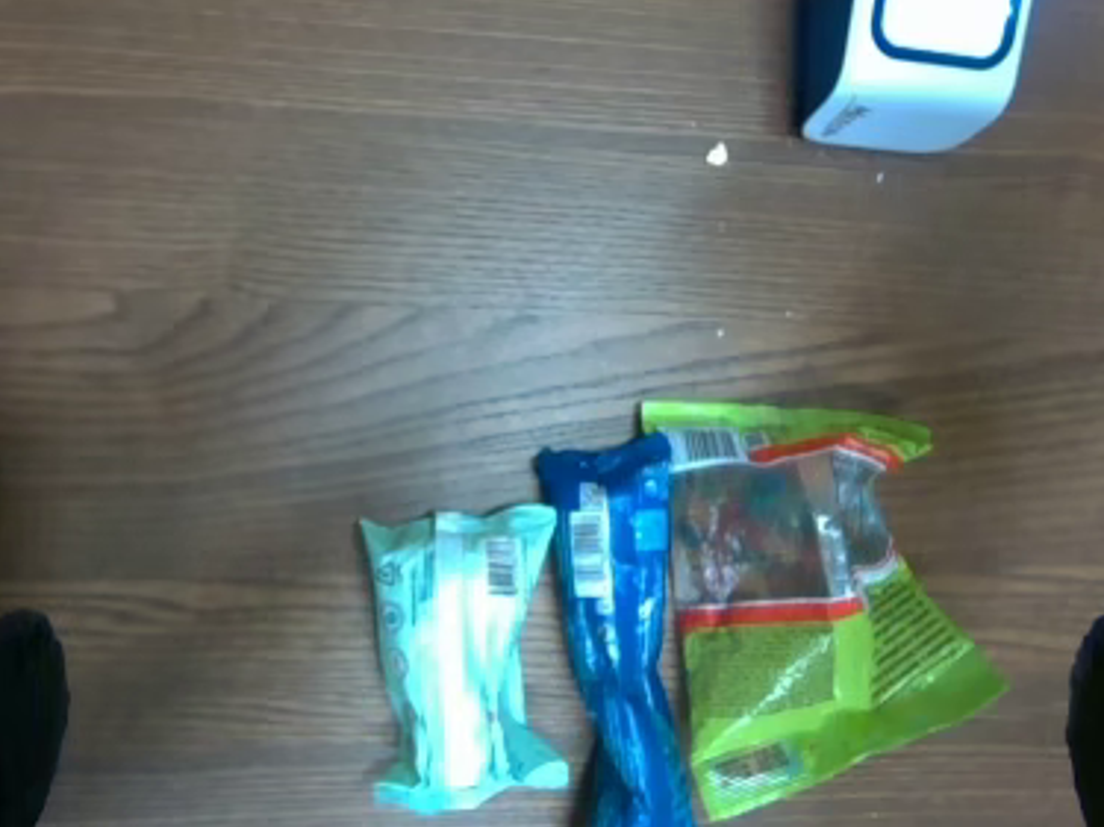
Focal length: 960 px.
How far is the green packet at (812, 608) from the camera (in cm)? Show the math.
Real size ≈ 16.3 cm
Edge pixels: (751, 407), (859, 762)
Size in pixels = √((859 − 751)² + (762 − 407)²) = 371 px
Depth = focal length × real size ÷ size in pixels = 960 × 16.3 ÷ 371 = 42.2 cm
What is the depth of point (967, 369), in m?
0.49
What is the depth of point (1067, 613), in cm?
49.3
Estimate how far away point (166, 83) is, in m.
0.43
